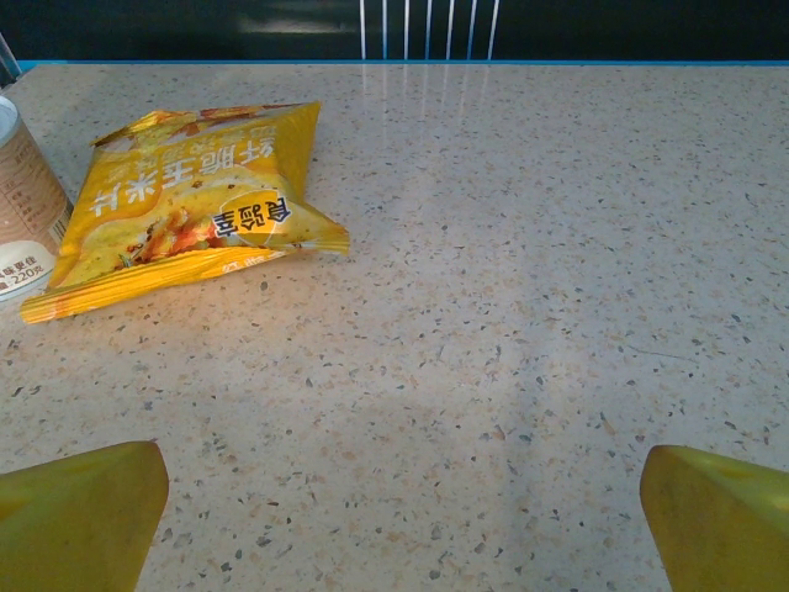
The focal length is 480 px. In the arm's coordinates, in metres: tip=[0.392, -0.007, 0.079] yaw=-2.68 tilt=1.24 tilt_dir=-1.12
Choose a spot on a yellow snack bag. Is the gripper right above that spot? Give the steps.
Yellow snack bag: at (192, 194)
Spot straight below the gripper: (394, 570)
Offset right in the picture ≈ -0.089 m
Offset up in the picture ≈ 0.133 m
Picture right, in the arm's axes = (cos(yaw), sin(yaw)) = (cos(-2.68), sin(-2.68)) = (-0.895, -0.445)
Picture up, in the arm's axes = (-sin(yaw), cos(yaw)) = (0.445, -0.895)
Move = offset right × picture right + offset up × picture up = -0.089 × (-0.895, -0.445) + 0.133 × (0.445, -0.895) = (0.139, -0.079) m
Target = tip + move = (0.392, -0.007) + (0.139, -0.079) = (0.531, -0.086) m
Distance to move = √(0.139² + (-0.079)²) = 0.160 m
Lined up (within 0.02 m)? 0.160 ≥ 0.02, so no
